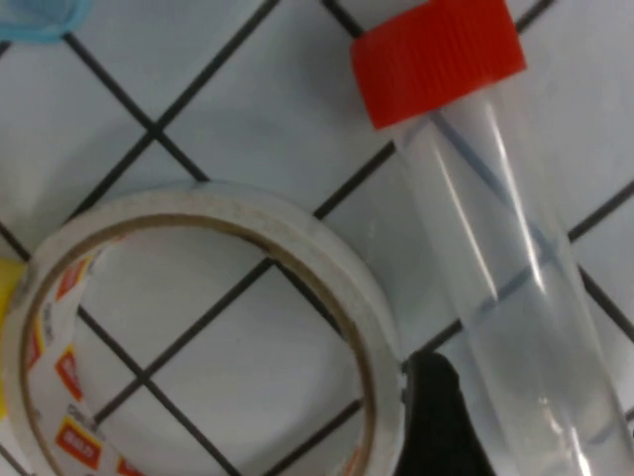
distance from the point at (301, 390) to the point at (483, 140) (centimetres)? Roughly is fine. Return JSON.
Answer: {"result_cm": 8}
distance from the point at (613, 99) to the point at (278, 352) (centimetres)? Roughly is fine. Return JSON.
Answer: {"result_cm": 10}
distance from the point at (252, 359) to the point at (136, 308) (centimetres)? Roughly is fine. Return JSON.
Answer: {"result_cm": 3}
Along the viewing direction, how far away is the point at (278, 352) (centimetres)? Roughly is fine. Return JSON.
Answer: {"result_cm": 15}
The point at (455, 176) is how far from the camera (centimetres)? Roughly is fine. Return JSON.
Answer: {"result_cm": 13}
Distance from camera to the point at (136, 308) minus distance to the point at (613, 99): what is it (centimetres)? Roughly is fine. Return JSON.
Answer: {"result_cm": 3}
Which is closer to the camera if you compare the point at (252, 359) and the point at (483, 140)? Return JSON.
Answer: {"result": "point at (483, 140)"}
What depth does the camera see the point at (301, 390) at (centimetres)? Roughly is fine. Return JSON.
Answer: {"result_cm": 15}
